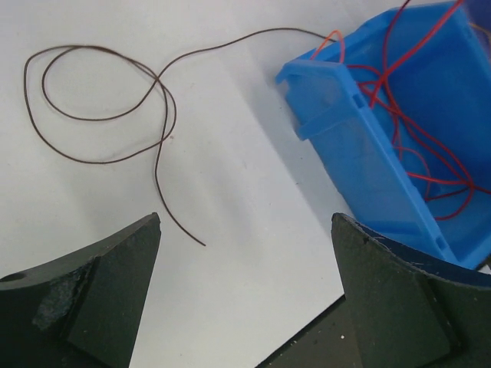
How much does the wrist need to advance for the fingertips to be even with the blue bin seen at [442, 86]? Roughly is fine.
20 centimeters
Check: the blue bin seen at [442, 86] lies to the left of the end effector?
no
